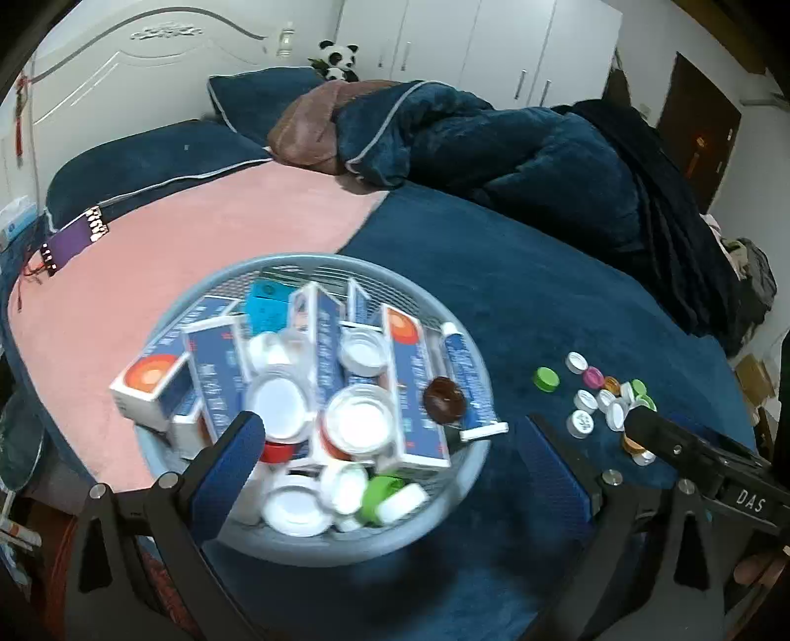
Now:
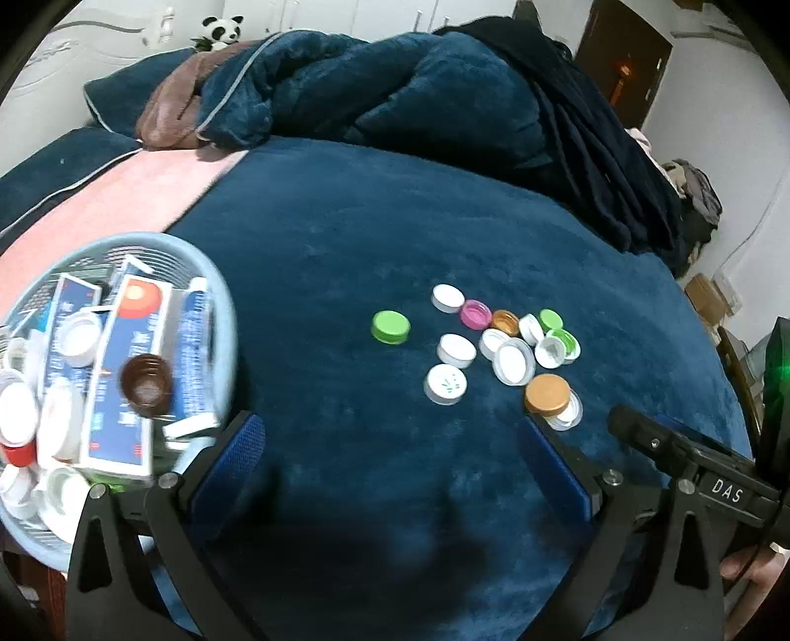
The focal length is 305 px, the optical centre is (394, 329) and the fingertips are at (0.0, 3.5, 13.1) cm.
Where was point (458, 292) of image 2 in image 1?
[583, 359]
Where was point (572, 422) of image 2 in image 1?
[649, 460]
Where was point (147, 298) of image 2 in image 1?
[408, 328]
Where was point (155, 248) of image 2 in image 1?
[381, 281]
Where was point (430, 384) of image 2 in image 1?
[573, 423]
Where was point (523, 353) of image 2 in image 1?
[623, 409]
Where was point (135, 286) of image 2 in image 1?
[395, 316]
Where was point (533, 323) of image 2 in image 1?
[629, 388]
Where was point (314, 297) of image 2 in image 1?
[489, 347]
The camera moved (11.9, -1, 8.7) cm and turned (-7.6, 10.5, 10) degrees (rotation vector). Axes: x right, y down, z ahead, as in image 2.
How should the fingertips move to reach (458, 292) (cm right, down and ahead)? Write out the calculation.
Same point in image 1: (583, 359)
Lens distortion: too large to triangulate
Estimated depth ~ 30.0 cm
Right of the camera = (x - centre x) * depth / focal length = (458 - 394) * 30.0 / 305 = 6.3 cm
Down from the camera = (y - centre y) * depth / focal length = (292 - 329) * 30.0 / 305 = -3.6 cm
Offset = (right, down, depth) - fingertips = (6.3, -3.6, 30.0) - (0.0, 3.5, 13.1) = (6.3, -7.1, 16.9) cm
Between the fingers? no
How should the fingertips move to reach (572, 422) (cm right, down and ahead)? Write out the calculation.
Same point in image 1: (649, 460)
Lens distortion: too large to triangulate
Estimated depth ~ 21.4 cm
Right of the camera ~ 14.8 cm
Down from the camera ~ 7.8 cm
Offset = (right, down, depth) - fingertips = (14.8, 7.8, 21.4) - (0.0, 3.5, 13.1) = (14.8, 4.3, 8.3) cm
Between the fingers? no
